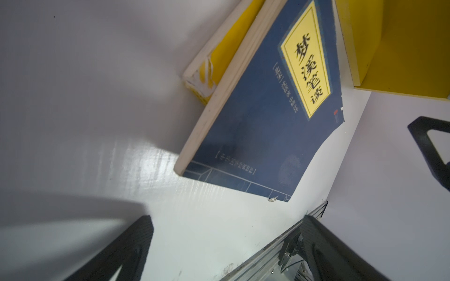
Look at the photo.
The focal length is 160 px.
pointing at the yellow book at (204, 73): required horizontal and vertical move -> Left 1.1 cm and up 7.8 cm.
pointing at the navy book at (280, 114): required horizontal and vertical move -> Right 4.1 cm and up 4.8 cm.
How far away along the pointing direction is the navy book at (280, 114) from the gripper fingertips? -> 5.0 cm.
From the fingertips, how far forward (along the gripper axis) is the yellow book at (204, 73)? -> 2.4 cm.
